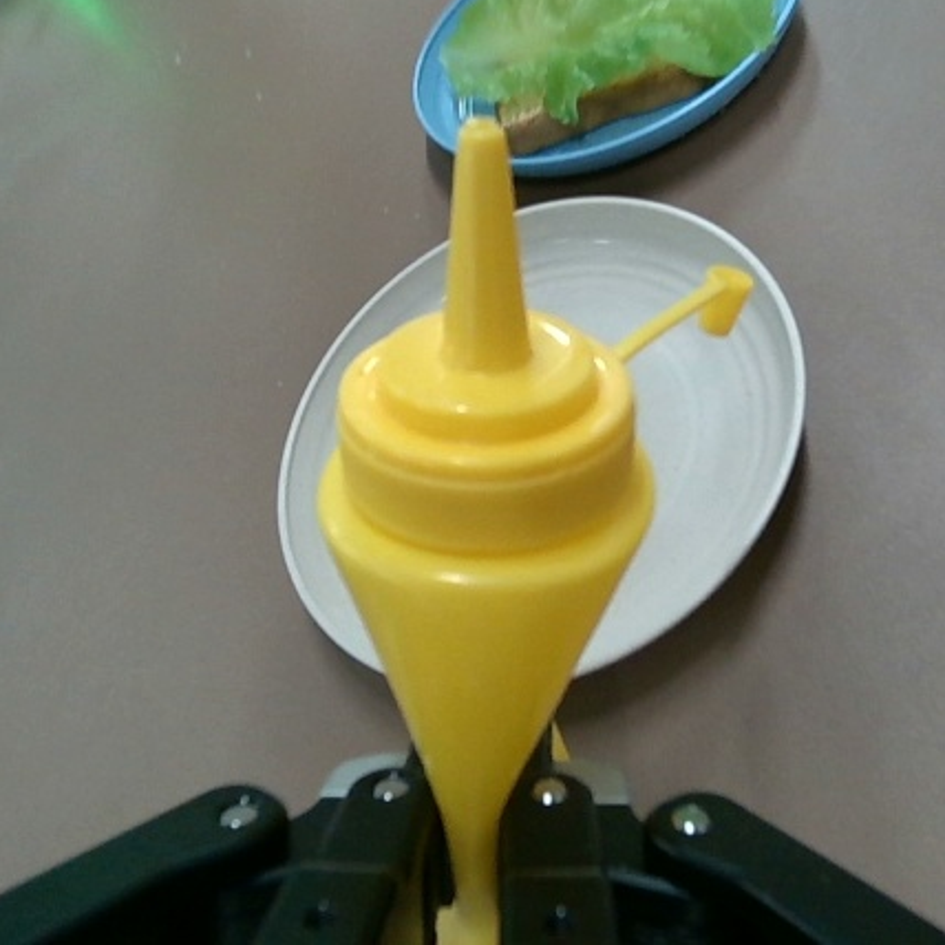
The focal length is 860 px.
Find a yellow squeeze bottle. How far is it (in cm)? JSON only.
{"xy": [486, 497], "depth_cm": 9.9}
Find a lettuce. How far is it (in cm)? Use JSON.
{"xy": [608, 12], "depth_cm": 39.2}
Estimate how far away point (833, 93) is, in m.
0.366
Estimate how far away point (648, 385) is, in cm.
31.6
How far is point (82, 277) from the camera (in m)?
0.510
